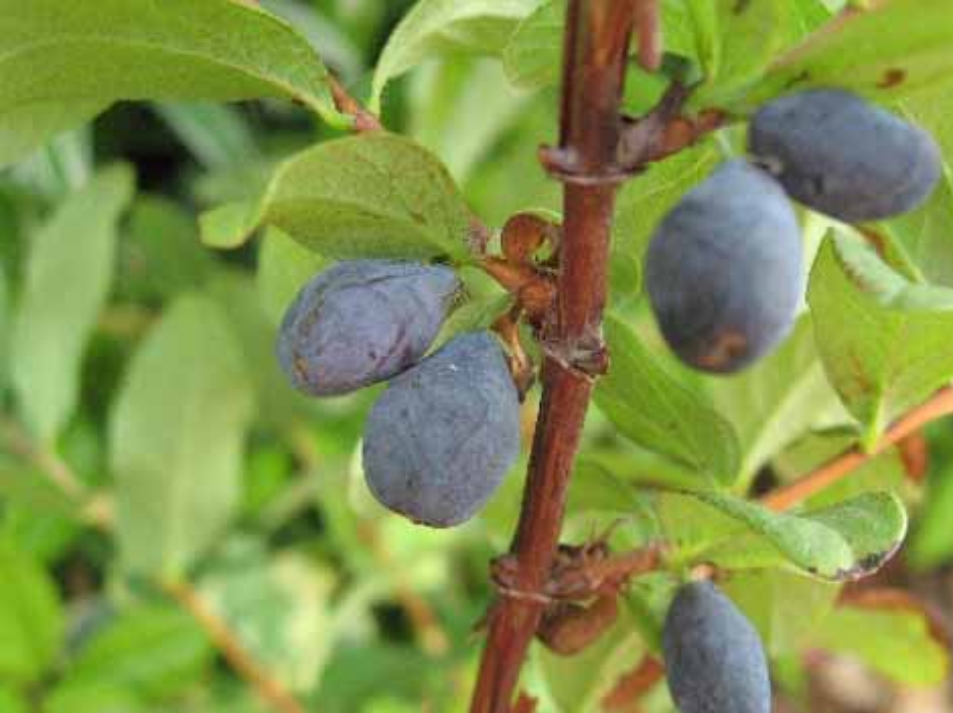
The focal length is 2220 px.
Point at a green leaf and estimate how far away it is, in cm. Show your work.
Pixel: (179, 440)
Edge pixels: (159, 576), (199, 296)
Size in pixels = √((199 − 159)² + (576 − 296)²) = 283 px
Actual size ≈ 3.7 cm
Depth = focal length × actual size / size in pixels = 2220 × 3.7 / 283 = 29.0 cm
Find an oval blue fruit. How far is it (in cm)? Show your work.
Pixel: (726, 270)
Edge pixels: (710, 371), (745, 163)
Size in pixels = √((745 − 710)² + (371 − 163)²) = 211 px
Actual size ≈ 1.3 cm
Depth = focal length × actual size / size in pixels = 2220 × 1.3 / 211 = 13.7 cm
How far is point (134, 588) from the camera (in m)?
0.322
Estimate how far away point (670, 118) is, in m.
0.147
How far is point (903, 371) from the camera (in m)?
0.172
